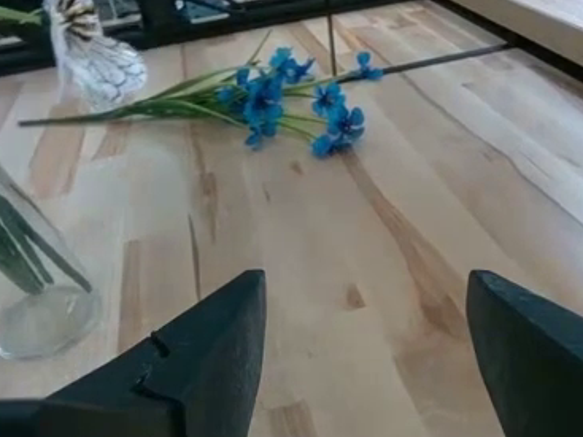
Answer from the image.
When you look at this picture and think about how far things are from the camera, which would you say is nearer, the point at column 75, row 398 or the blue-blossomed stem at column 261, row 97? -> The point at column 75, row 398
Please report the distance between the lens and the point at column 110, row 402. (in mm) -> Approximately 58 mm
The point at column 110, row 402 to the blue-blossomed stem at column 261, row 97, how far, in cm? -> Approximately 39.4 cm
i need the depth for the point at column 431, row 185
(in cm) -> Approximately 35.2 cm
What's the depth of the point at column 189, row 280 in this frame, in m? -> Approximately 0.311 m
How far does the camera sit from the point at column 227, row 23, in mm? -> Approximately 676 mm
